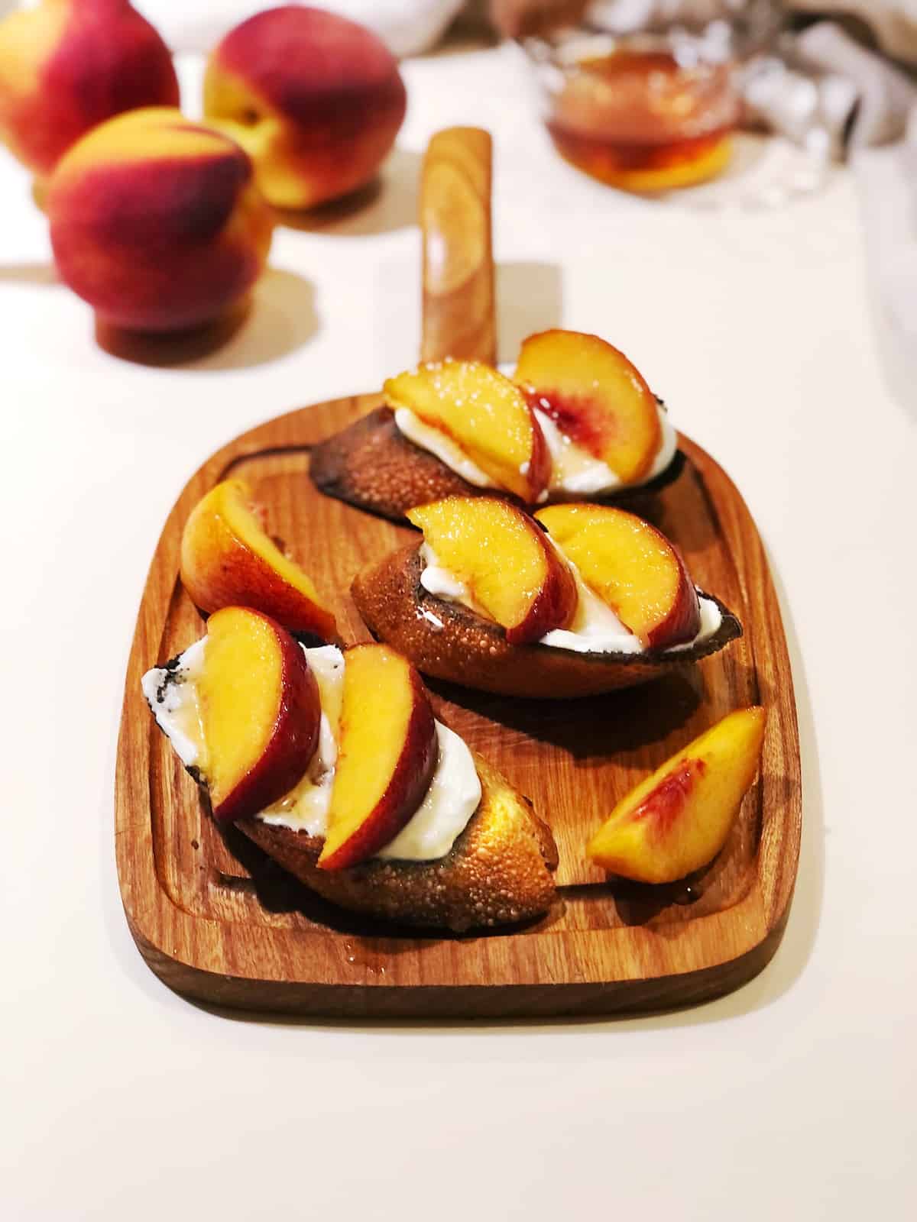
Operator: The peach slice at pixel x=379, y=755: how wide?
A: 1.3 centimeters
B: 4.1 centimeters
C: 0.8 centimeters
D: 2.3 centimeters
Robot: D
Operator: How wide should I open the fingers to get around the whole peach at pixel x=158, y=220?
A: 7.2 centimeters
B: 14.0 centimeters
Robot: A
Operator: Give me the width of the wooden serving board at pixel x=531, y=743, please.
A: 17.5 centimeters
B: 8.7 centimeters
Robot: A
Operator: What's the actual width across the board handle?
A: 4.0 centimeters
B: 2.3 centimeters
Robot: B
